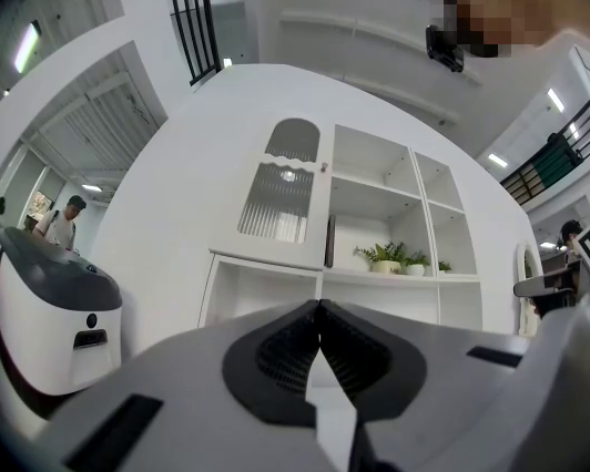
Question: the camera and the spot at (262,191) less than 1000 millimetres apart? Reply YES or NO.
Answer: YES

Question: What depth would a depth sensor at the camera report for the spot at (326,214)? Roughly is fine.
Answer: ~467 millimetres

Question: what is distance of the spot at (338,170) to the camera
Roughly is fine.
Answer: ~843 millimetres

